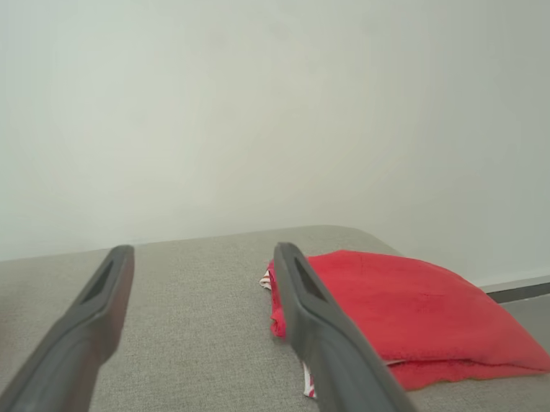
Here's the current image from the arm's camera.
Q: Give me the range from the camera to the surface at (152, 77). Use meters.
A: 0.583 m
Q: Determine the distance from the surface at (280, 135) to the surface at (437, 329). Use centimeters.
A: 45.0 cm
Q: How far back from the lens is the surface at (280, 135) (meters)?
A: 0.669 m
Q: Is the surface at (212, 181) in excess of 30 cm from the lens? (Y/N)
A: Y
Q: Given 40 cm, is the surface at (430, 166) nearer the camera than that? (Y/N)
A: N
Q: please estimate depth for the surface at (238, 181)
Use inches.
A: 26.4 in
